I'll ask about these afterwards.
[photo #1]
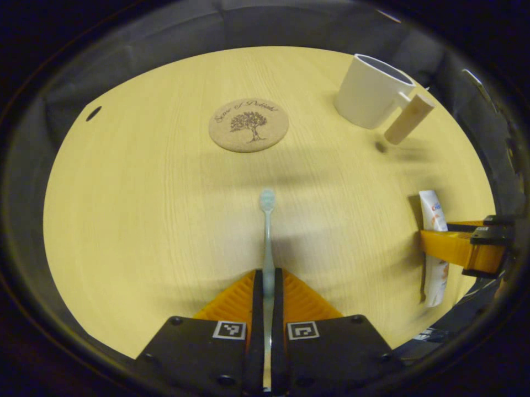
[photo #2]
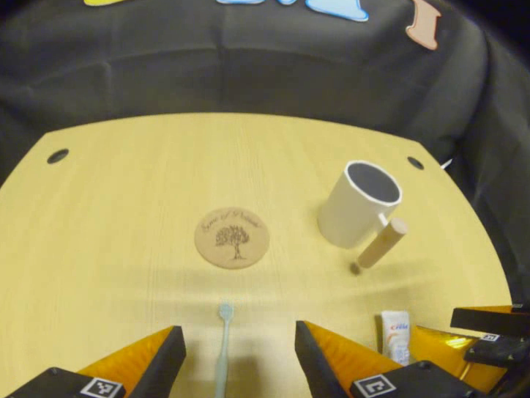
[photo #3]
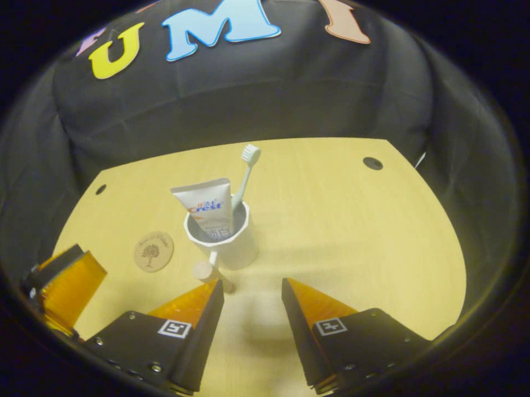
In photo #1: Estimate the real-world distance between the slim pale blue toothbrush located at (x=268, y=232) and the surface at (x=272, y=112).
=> 162 mm
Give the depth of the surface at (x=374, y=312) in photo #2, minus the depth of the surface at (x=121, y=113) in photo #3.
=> -198 mm
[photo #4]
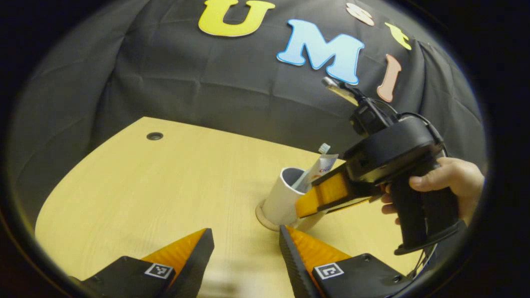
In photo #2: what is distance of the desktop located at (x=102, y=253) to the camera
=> 253 mm
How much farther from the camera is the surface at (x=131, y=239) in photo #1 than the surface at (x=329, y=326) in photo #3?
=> 98 mm
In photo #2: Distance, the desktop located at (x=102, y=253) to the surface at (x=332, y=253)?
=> 322 mm
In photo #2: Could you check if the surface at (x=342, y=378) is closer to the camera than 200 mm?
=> Yes
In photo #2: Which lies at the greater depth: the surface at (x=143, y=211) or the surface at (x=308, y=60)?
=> The surface at (x=308, y=60)
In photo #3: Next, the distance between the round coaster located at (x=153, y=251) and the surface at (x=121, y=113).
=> 645 mm
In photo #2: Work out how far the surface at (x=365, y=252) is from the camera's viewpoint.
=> 267 mm
